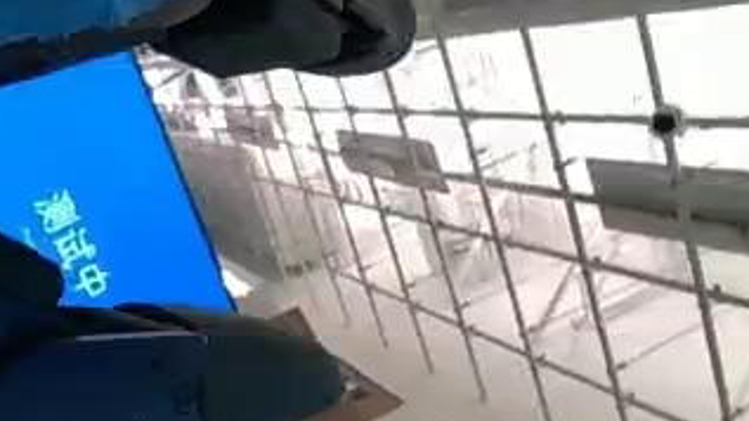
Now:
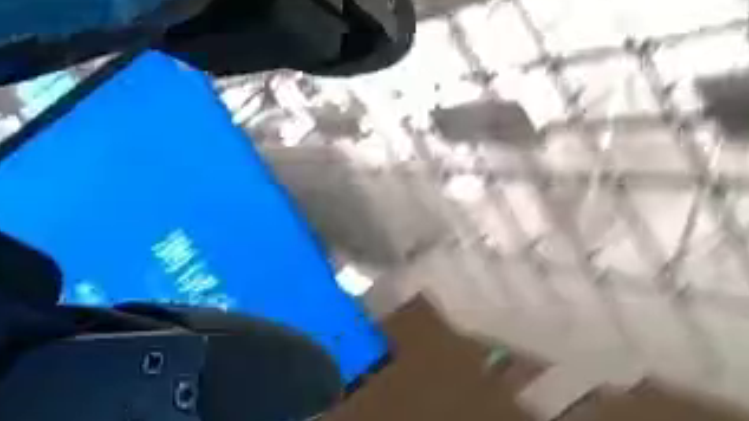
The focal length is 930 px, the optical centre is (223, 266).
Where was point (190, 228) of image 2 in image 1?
[76, 192]
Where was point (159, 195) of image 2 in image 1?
[55, 152]
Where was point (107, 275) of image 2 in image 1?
out of view
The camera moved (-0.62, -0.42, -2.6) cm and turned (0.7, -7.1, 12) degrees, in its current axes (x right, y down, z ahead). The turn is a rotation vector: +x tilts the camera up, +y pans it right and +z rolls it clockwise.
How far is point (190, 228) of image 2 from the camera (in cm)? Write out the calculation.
In image 1: (76, 192)
Lens distortion: small
Without the rotation = (76, 192) rotated by (-0.7, 7.1, -12) degrees = (181, 224)
Disparity in x = 181 - 190 = -9 px, too small to triangulate
Depth by eye ~ 115.1 cm
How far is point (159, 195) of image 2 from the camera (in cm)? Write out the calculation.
In image 1: (55, 152)
Lens distortion: small
Without the rotation = (55, 152) rotated by (-0.7, 7.1, -12) degrees = (153, 190)
Disparity in x = 153 - 159 = -6 px, too small to triangulate
Depth by eye ~ 112.9 cm
